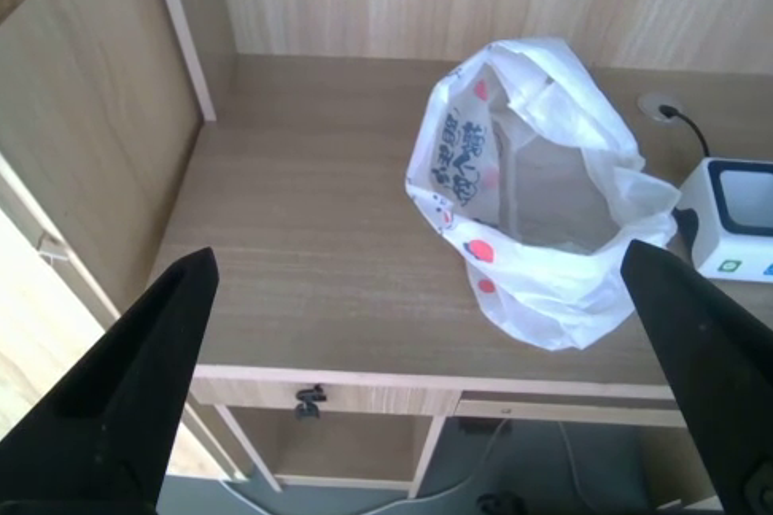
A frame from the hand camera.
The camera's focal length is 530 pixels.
Query: Determine whether the white bag is narrower than 50 cm. Return JSON.
Result: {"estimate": true}
Query: How much distance separates the camera from the white bag? Answer in cm. Roughly is fine. Return JSON.
Result: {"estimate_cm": 59}
